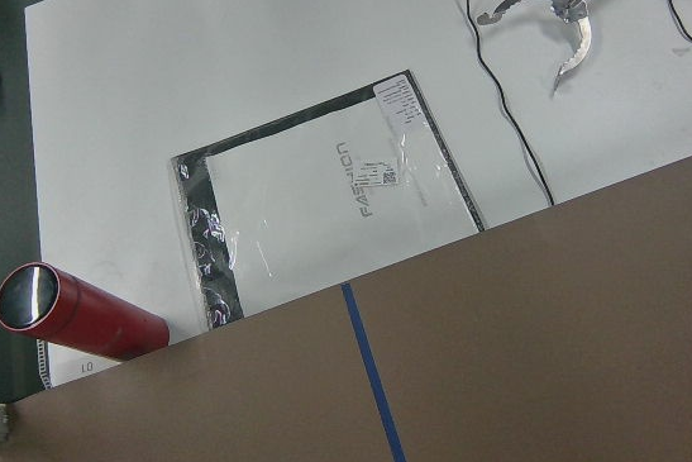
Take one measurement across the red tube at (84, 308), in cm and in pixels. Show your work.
True span ≈ 6.1 cm
Edge pixels: (74, 347), (91, 285)
Apparent span = √((91 − 74)² + (347 − 285)²) = 64 px
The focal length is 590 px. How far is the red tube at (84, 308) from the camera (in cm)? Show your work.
Depth = focal length × true span ÷ apparent span = 590 × 6.1 ÷ 64 = 56.2 cm
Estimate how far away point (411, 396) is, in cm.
55.6
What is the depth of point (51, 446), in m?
0.586
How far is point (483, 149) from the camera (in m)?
0.767
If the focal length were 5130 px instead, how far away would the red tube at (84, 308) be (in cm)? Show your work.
Depth = focal length × true span ÷ apparent span = 5130 × 6.1 ÷ 64 = 489.0 cm
